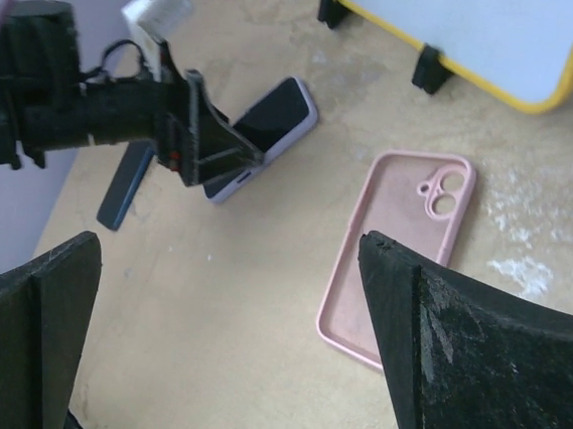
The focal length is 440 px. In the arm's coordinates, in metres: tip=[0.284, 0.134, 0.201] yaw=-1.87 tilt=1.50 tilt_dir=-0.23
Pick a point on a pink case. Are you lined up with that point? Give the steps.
Pink case: at (409, 191)
Going straight down, the gripper lands at: (454, 342)
Offset right in the picture ≈ -0.003 m
Offset up in the picture ≈ 0.107 m
Picture right, in the arm's axes = (cos(yaw), sin(yaw)) = (cos(-1.87), sin(-1.87)) = (-0.295, -0.956)
Picture up, in the arm's axes = (-sin(yaw), cos(yaw)) = (0.956, -0.295)
Move = offset right * picture right + offset up * picture up = -0.003 * (-0.295, -0.956) + 0.107 * (0.956, -0.295) = (0.103, -0.029) m
Goal = tip + move = (0.284, 0.134) + (0.103, -0.029) = (0.387, 0.105) m
Distance to move = sqrt(0.103^2 + (-0.029)^2) = 0.107 m
Lined up (within 0.02 m)? 0.107 >= 0.02, so no
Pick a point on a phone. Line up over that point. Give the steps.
Phone: at (281, 117)
Going straight down, the gripper lands at: (454, 342)
Offset right in the picture ≈ -0.100 m
Offset up in the picture ≈ 0.234 m
Picture right, in the arm's axes = (cos(yaw), sin(yaw)) = (cos(-1.87), sin(-1.87)) = (-0.295, -0.956)
Picture up, in the arm's axes = (-sin(yaw), cos(yaw)) = (0.956, -0.295)
Move = offset right * picture right + offset up * picture up = -0.100 * (-0.295, -0.956) + 0.234 * (0.956, -0.295) = (0.253, 0.027) m
Goal = tip + move = (0.284, 0.134) + (0.253, 0.027) = (0.537, 0.161) m
Distance to move = sqrt(0.253^2 + 0.027^2) = 0.254 m
Lined up before moving (within 0.02 m)? 0.254 >= 0.02, so no
